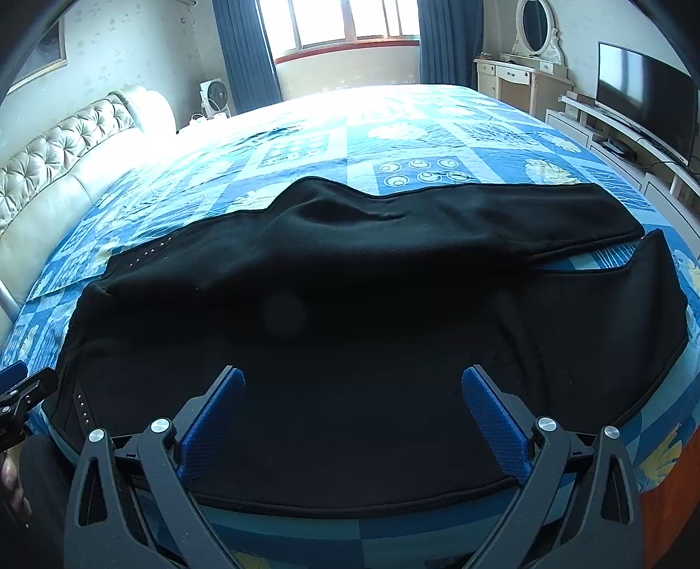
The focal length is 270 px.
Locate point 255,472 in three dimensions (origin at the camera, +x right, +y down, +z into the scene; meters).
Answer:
(-0.060, 0.110, 0.128)

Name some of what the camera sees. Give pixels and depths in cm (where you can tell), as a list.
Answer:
- fan (215, 96): 180.4 cm
- TV (648, 96)

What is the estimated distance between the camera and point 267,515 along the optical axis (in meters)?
0.110

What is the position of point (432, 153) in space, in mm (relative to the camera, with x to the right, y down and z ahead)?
(131, -234, 395)

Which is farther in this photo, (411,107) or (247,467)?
(411,107)

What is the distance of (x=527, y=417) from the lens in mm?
68

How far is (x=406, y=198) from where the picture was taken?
29.6cm

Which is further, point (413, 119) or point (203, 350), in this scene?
point (413, 119)

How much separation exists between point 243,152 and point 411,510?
72.6 centimetres

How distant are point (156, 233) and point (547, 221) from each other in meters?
0.573

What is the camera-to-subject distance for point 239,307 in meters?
0.212

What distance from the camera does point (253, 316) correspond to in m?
0.205

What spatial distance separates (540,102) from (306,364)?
7.747 ft

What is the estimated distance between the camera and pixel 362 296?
206 mm

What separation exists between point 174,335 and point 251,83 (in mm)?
3036

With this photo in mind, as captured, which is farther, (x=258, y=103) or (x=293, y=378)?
(x=258, y=103)

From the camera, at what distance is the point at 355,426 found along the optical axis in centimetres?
14.5

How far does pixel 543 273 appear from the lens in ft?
0.649
